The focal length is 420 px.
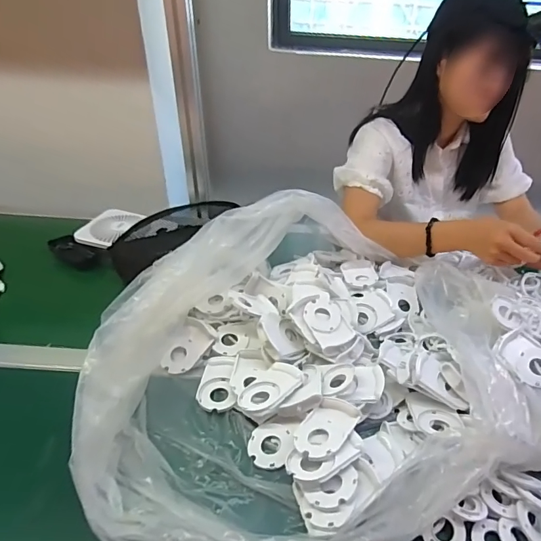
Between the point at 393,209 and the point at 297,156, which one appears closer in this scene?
the point at 393,209

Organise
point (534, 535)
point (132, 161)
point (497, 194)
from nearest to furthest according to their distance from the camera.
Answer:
point (534, 535) → point (497, 194) → point (132, 161)

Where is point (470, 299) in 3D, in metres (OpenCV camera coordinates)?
(0.319, 0.045, 0.631)

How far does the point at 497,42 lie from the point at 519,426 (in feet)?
2.289

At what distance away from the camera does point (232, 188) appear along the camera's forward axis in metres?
1.892

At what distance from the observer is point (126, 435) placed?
50.2cm

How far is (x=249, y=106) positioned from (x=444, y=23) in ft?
3.319

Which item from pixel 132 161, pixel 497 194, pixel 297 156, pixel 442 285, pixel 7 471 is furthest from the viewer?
pixel 132 161

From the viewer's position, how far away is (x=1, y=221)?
0.949m

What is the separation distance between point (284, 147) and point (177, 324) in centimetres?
134.6

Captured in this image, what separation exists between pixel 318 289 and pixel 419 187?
1.599 feet

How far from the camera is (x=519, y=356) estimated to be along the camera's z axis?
1.717 ft

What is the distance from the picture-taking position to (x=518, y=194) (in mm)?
938

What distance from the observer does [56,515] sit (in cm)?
44.4

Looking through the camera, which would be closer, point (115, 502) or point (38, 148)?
point (115, 502)

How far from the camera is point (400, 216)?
0.996 metres

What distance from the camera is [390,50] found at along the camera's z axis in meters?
1.545

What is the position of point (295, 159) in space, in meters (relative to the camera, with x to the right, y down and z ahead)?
(0.116, -0.479, 1.826)

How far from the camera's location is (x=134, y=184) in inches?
91.73

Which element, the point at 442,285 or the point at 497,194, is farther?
the point at 497,194

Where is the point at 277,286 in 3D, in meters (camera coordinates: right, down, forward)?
(0.014, 0.026, 0.665)

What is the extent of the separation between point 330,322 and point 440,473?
24.8 cm

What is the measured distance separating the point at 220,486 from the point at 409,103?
2.737 feet
